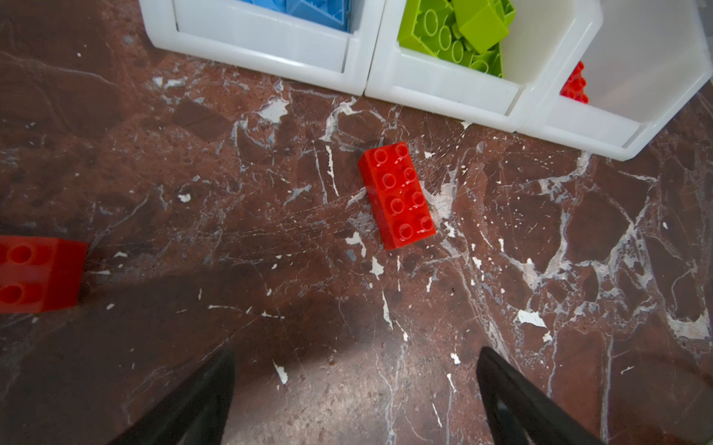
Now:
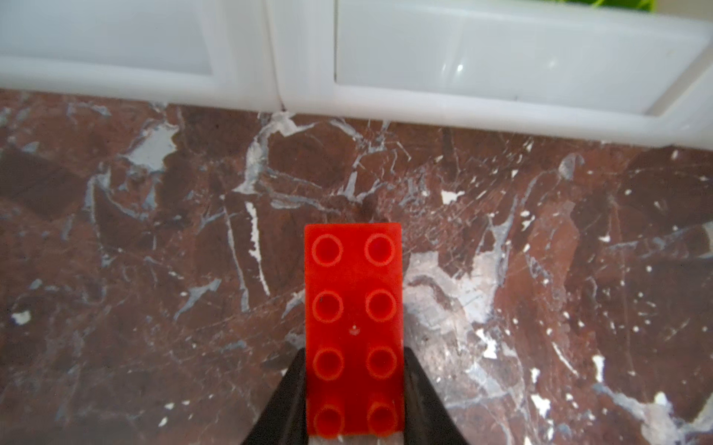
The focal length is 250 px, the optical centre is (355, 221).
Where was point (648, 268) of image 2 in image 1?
[518, 198]
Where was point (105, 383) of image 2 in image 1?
[238, 241]
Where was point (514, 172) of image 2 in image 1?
[457, 147]
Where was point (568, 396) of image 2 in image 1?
[489, 258]
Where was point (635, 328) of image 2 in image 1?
[515, 226]
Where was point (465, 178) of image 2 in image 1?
[435, 146]
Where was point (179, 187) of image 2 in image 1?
[288, 133]
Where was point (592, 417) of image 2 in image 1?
[500, 269]
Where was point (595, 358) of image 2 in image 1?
[499, 240]
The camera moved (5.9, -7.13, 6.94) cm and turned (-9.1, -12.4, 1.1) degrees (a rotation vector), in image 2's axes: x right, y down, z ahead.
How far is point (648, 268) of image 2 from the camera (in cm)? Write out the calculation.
In image 1: (518, 198)
Lens distortion: small
Corrected for the turn = (518, 198) rotated by (9.1, 12.4, -1.1) degrees = (616, 143)
Disparity in y = 143 - 268 = -125 px
Pixels from centre = 143 - 221 = -78 px
Depth = (focal length * move down - pixels from centre * move ahead) / disparity = (250 * (-7.13) - (-78) * 6.94) / (-125) = (-1782.5 - (-541.32)) / (-125) = -1241.18 / (-125) = 9.9 cm
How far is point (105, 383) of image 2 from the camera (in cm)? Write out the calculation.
In image 1: (238, 241)
Lens distortion: small, but non-square pixels can throw off triangulation
Estimated depth ~ 9.6 cm
